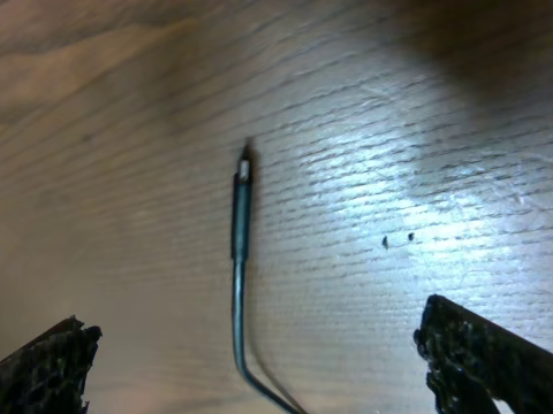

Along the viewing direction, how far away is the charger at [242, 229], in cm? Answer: 13.1
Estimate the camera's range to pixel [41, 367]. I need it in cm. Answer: 7.0
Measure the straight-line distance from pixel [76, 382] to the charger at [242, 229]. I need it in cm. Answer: 6.8
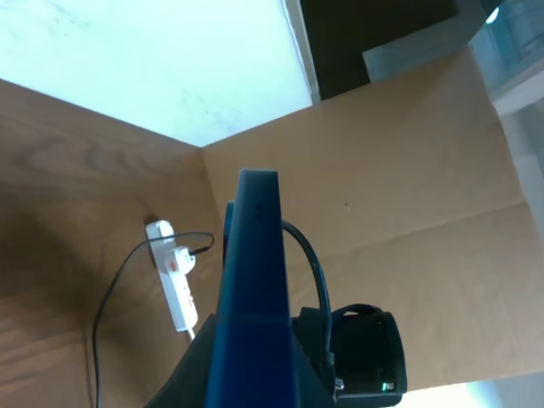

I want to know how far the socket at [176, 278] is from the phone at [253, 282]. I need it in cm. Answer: 63.0
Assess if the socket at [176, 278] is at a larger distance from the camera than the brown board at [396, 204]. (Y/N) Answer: N
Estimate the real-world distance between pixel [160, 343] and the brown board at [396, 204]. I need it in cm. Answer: 66.8
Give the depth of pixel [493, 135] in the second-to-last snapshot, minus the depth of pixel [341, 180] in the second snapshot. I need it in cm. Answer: -90.5
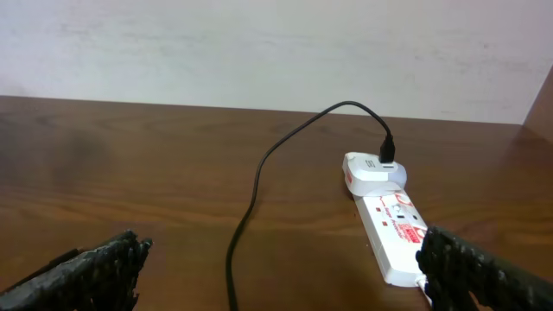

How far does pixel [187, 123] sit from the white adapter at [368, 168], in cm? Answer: 36.2
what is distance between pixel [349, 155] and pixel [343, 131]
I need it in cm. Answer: 17.8
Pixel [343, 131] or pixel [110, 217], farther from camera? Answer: pixel [343, 131]
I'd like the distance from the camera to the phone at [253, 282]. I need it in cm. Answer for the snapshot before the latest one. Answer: 7.7
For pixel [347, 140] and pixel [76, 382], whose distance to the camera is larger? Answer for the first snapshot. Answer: pixel [347, 140]
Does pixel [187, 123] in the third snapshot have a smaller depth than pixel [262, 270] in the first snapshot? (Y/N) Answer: N
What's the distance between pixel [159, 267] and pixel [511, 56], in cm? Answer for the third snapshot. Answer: 71.7
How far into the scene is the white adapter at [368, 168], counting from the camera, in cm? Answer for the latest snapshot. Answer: 33.9
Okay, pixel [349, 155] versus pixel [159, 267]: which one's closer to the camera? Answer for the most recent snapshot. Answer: pixel [159, 267]
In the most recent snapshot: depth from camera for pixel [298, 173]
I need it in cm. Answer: 42.7
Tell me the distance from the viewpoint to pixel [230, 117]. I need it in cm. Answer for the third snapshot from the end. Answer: 11.4
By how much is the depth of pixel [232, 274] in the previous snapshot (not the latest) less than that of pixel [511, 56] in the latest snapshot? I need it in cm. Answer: 47.3
